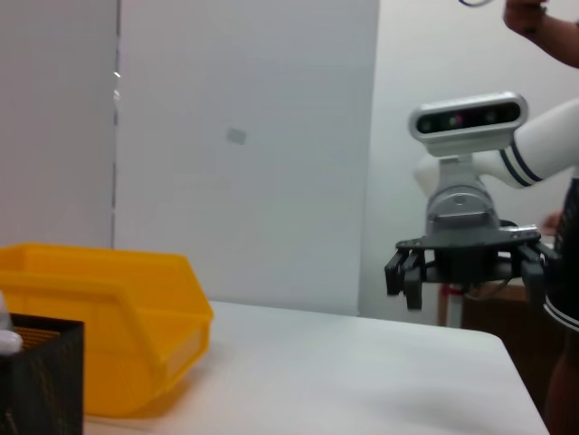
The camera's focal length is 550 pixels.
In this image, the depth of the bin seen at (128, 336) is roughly 44.5 centimetres.
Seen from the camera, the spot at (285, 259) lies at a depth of 87.0 centimetres.
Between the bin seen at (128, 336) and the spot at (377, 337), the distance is 39.3 centimetres.
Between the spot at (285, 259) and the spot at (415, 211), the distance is 174.7 centimetres.
